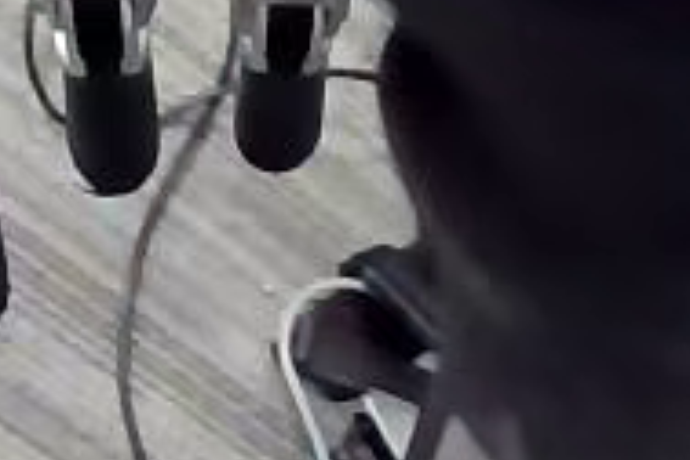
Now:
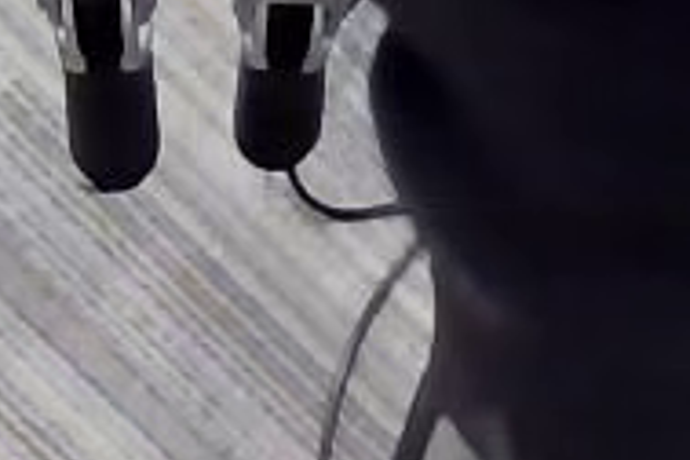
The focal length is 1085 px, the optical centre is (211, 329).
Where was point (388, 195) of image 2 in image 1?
hidden
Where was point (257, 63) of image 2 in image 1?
on the gripper
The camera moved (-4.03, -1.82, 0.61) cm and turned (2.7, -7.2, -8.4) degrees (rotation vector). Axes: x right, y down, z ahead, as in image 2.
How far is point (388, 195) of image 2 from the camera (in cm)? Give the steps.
Same point in image 1: hidden, so can't triangulate
Estimated depth ≈ 66.3 cm
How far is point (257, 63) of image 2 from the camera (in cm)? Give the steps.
Same point in image 1: it moves with the camera, so can't triangulate
Estimated depth ≈ 18.0 cm
